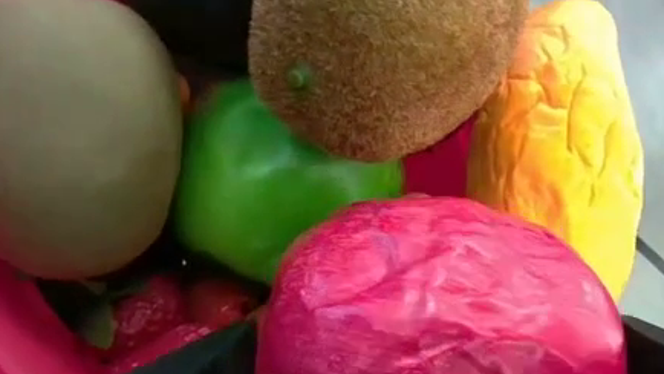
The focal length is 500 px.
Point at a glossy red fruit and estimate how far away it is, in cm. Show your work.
Pixel: (150, 313)
Opposite edges: (131, 296), (155, 337)
Span in the image = √((155 - 131)² + (337 - 296)²) = 48 px
Real span ≈ 1.4 cm
Distance = focal length × real span / span in the image = 500 × 1.4 / 48 = 14.6 cm
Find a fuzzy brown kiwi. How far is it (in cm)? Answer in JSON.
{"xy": [378, 62], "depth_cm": 10.1}
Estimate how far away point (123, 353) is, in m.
0.141
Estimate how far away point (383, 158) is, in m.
0.121
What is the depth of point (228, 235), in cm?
13.9
